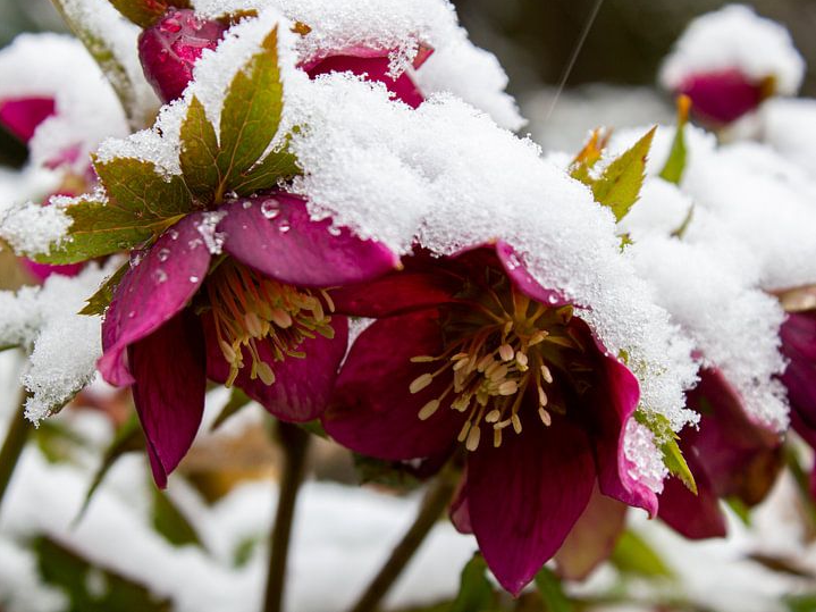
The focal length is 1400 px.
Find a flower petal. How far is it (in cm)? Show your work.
Location: (613, 422)
Endpoints: (581, 320), (629, 504)
Size in the image = √((629 - 581)² + (504 - 320)²) = 190 px
True size ≈ 3.1 cm
Depth = focal length · true size / size in the image = 1400 · 3.1 / 190 = 22.8 cm
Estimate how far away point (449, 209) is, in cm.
22.2
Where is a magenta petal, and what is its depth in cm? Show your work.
Location: (300, 243)
Endpoints: (223, 220), (393, 268)
Size in the image = √((393 - 223)² + (268 - 220)²) = 177 px
True size ≈ 2.7 cm
Depth = focal length · true size / size in the image = 1400 · 2.7 / 177 = 21.4 cm
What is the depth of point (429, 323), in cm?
26.6
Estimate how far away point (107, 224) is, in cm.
23.0
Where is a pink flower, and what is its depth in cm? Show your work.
Location: (489, 399)
Endpoints: (377, 279), (649, 511)
Size in the image = √((649 - 377)² + (511 - 279)²) = 358 px
True size ≈ 6.5 cm
Depth = focal length · true size / size in the image = 1400 · 6.5 / 358 = 25.4 cm
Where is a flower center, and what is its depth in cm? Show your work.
Location: (498, 361)
Endpoints: (460, 441), (535, 302)
Size in the image = √((535 - 460)² + (441 - 302)²) = 158 px
True size ≈ 2.9 cm
Depth = focal length · true size / size in the image = 1400 · 2.9 / 158 = 25.7 cm
